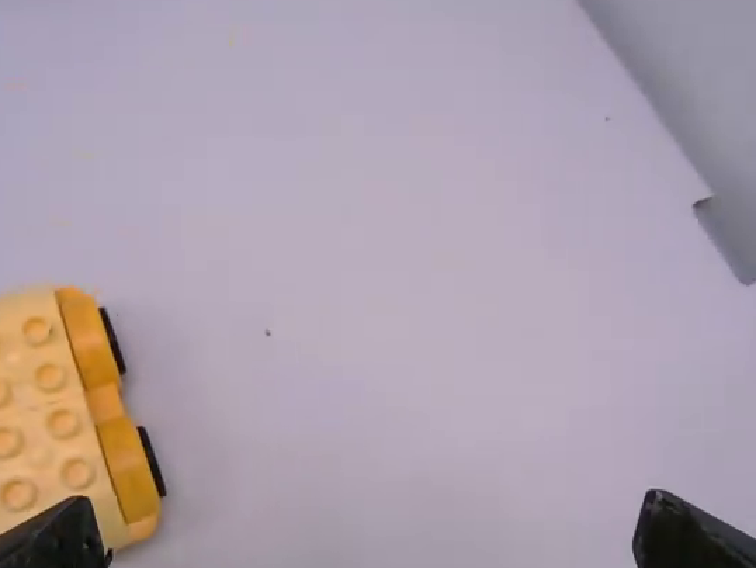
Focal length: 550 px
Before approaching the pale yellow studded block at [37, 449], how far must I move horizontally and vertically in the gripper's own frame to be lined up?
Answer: 99 millimetres left and 32 millimetres down
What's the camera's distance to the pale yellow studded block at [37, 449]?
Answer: 163 millimetres
